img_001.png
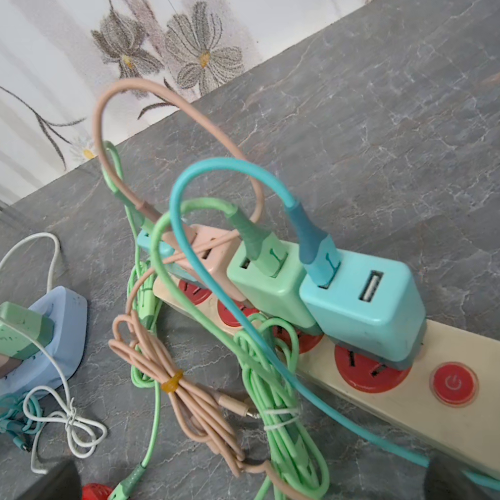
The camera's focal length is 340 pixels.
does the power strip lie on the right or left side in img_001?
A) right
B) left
A)

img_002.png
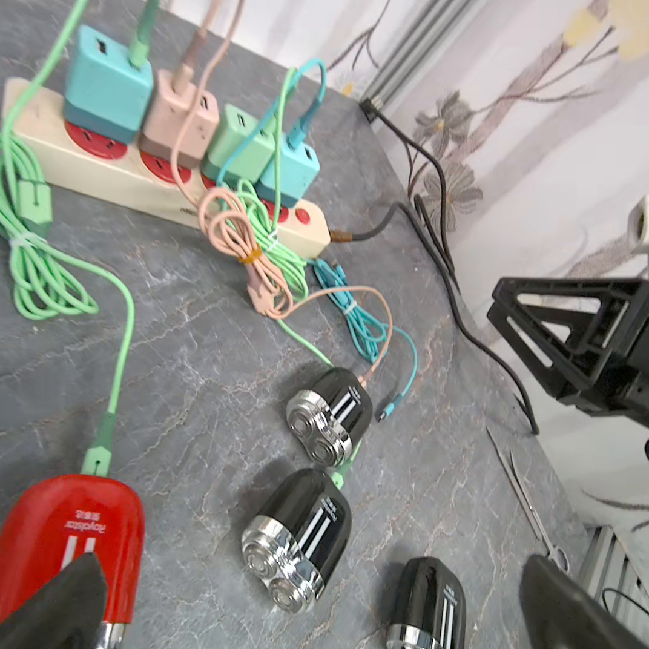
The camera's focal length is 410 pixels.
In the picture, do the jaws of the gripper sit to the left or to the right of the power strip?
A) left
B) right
B)

